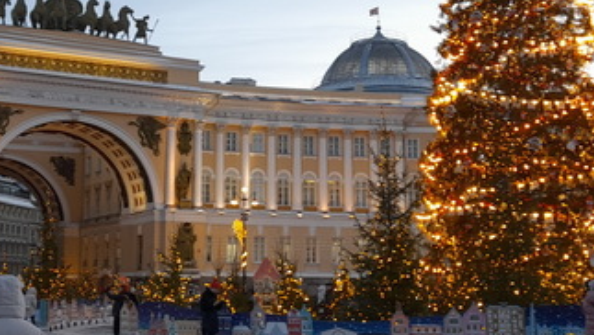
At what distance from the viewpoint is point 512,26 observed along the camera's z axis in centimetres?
2380

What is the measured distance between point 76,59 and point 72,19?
9.43ft

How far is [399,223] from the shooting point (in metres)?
25.3

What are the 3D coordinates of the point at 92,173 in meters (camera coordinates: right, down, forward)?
(-15.07, 0.47, 67.11)

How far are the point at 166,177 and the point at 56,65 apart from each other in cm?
959

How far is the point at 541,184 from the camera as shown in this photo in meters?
23.1

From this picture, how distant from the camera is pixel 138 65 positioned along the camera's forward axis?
2201 inches

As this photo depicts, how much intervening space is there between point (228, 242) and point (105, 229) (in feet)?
33.1

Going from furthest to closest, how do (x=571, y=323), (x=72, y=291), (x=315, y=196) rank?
(x=315, y=196)
(x=72, y=291)
(x=571, y=323)

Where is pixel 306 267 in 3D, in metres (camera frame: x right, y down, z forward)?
(0.59, 6.68, 61.68)

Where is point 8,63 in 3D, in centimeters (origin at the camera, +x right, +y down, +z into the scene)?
(-1658, -596, 5178)

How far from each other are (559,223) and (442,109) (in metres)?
4.28

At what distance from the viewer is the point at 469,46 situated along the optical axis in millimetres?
24097

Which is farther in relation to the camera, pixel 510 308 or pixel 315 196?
pixel 315 196

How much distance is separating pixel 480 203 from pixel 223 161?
37.9 metres

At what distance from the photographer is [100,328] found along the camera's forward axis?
36.3 m

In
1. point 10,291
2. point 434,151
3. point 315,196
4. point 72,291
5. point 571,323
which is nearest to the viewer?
point 10,291

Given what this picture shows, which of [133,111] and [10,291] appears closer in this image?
[10,291]

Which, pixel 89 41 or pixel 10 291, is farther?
pixel 89 41

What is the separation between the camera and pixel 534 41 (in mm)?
23636

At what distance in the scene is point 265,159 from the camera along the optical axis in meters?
61.6

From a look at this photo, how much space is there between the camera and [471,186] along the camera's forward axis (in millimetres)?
23580

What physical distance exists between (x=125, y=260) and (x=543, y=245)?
135ft
